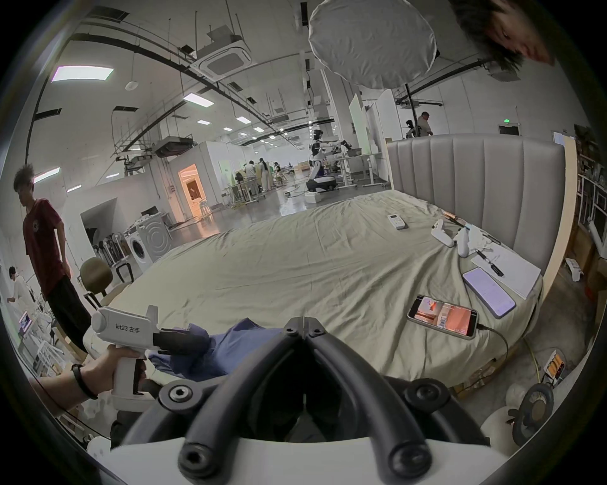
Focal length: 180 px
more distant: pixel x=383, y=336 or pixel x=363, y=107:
pixel x=363, y=107
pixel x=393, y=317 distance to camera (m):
0.32
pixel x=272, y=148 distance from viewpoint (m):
6.92
